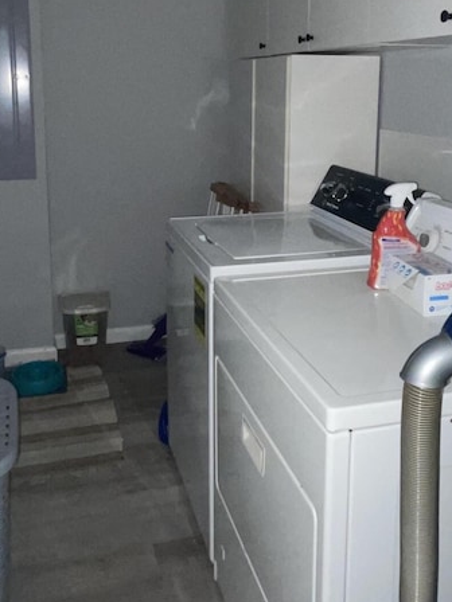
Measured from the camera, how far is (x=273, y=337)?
138 cm

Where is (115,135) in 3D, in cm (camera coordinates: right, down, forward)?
(-59, -88, 326)

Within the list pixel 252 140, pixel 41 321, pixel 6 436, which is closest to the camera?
pixel 6 436

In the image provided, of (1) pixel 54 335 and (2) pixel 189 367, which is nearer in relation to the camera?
(2) pixel 189 367

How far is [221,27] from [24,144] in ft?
3.95

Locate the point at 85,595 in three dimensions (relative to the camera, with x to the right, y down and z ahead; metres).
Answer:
(-0.41, 0.84, 2.03)

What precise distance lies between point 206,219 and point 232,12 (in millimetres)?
1342

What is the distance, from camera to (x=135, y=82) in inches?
126

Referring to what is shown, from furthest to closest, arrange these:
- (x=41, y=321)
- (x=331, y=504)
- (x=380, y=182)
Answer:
(x=41, y=321), (x=380, y=182), (x=331, y=504)

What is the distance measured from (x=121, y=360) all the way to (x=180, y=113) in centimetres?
135

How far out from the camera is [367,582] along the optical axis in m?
1.23

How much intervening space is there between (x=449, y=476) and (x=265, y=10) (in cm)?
205

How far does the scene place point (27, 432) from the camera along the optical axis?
2784 millimetres

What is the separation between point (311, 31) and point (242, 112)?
0.85 m

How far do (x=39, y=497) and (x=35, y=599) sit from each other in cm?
47

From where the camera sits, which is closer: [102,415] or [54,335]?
[102,415]

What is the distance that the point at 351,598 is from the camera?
4.03 feet

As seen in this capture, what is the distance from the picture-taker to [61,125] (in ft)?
10.4

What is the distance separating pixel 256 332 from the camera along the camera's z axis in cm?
145

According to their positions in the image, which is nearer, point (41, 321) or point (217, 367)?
point (217, 367)

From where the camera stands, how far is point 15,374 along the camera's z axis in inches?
124

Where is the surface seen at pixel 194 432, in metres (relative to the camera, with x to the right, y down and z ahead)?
(-0.10, 0.40, 2.12)

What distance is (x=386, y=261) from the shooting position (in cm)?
164
